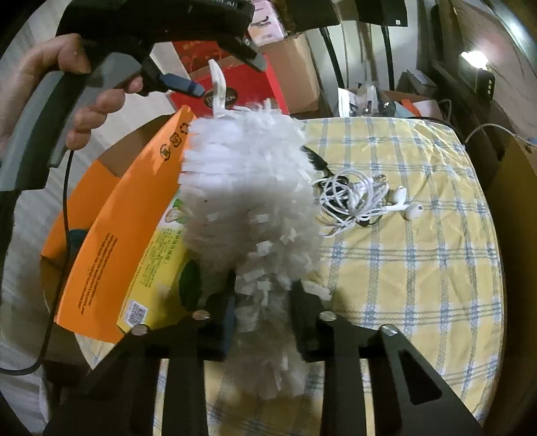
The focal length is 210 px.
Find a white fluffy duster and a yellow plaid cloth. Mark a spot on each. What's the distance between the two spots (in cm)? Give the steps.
White fluffy duster: pixel (250, 209), depth ≈ 11.0 cm
Yellow plaid cloth: pixel (428, 276), depth ≈ 10.9 cm
Offset across the image ≈ 13.2 cm
Depth offset = 11.0 - 10.9 = 0.1 cm
Distance = √(offset across the image² + depth offset²) = √(13.2² + 0.1²) = 13.2 cm
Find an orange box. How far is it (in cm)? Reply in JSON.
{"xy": [121, 203], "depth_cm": 13.2}
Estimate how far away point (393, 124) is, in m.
0.20
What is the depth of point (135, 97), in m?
0.38
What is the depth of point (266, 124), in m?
0.13
